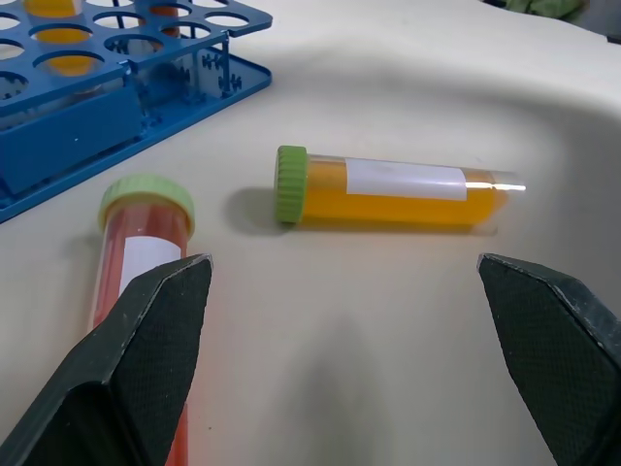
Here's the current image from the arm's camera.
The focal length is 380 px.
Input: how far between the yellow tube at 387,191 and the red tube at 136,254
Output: about 103 millimeters
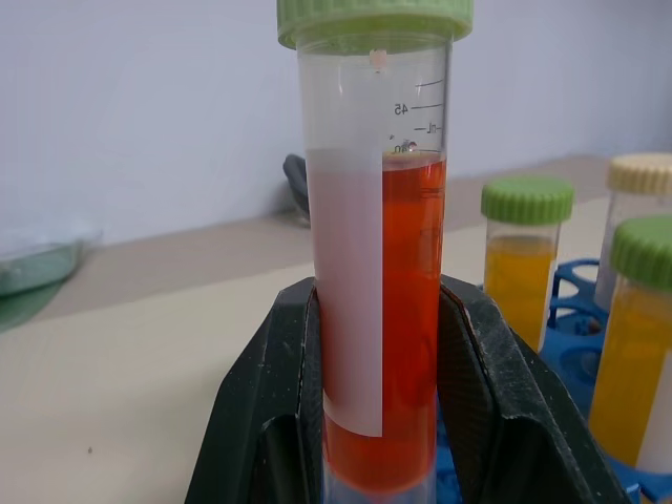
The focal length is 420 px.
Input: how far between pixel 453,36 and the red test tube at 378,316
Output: about 49 millimeters
